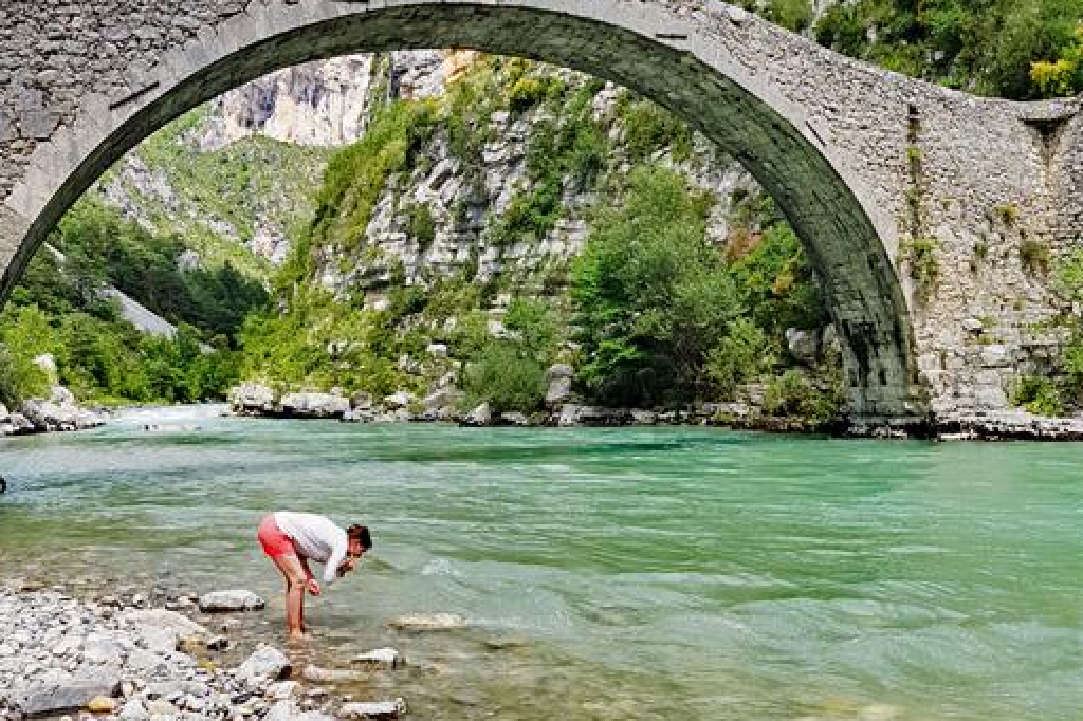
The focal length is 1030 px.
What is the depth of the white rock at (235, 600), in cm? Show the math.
Edge pixels: (197, 604), (264, 599)
Actual size ≈ 36.1 cm
Size in pixels = sqrt((264 - 197)^2 + (604 - 599)^2) = 67 px
Distance = focal length * actual size / size in pixels = 1030 * 36.1 / 67 = 555.0 cm
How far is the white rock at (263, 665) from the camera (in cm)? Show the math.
Edge pixels: (235, 668), (292, 668)
Actual size ≈ 23.4 cm
Size in pixels = 292 - 235 = 57 px
Distance = focal length * actual size / size in pixels = 1030 * 23.4 / 57 = 422.8 cm
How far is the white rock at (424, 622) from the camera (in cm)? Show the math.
Edge pixels: (391, 624), (467, 622)
Actual size ≈ 38.7 cm
Size in pixels = sqrt((467 - 391)^2 + (624 - 622)^2) = 76 px
Distance = focal length * actual size / size in pixels = 1030 * 38.7 / 76 = 524.5 cm
